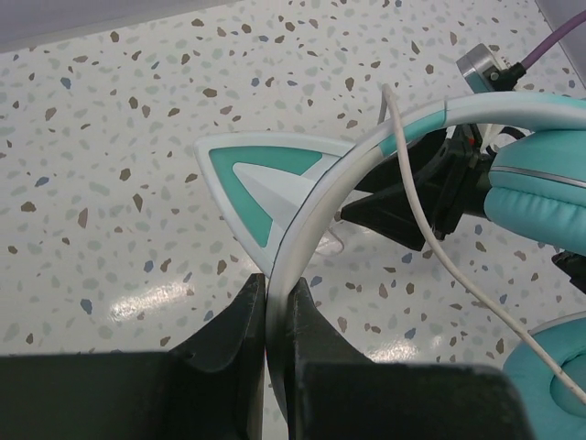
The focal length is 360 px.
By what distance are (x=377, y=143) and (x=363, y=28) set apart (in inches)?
22.55

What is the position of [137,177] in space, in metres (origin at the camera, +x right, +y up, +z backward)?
(-0.226, 0.064, -0.498)

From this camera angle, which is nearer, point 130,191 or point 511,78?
point 511,78

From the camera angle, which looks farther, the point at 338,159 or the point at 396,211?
the point at 396,211

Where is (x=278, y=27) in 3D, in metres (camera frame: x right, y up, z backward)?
(-0.033, 0.319, -0.578)

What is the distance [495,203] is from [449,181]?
16.0 cm

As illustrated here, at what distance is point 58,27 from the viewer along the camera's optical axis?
540 mm

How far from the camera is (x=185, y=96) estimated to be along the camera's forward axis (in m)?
0.53

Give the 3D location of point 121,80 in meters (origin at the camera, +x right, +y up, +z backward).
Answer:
(-0.266, 0.214, -0.530)

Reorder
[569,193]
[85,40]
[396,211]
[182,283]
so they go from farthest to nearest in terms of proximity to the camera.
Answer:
1. [85,40]
2. [182,283]
3. [396,211]
4. [569,193]

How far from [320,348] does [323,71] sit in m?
0.56

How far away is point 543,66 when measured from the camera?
61.0 centimetres

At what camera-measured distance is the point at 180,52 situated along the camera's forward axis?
1.805 ft

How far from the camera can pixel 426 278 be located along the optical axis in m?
0.50

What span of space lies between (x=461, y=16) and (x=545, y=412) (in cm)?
67.1

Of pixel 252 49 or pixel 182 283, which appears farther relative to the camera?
pixel 252 49

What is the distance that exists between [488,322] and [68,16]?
2.509 feet

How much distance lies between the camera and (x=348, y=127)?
54.7cm

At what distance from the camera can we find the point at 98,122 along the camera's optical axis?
511 millimetres

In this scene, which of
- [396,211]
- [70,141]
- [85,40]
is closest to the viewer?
[396,211]

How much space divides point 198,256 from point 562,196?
1.418 ft

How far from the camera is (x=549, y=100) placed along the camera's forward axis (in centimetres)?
11.1

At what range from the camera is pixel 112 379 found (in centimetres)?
3.5
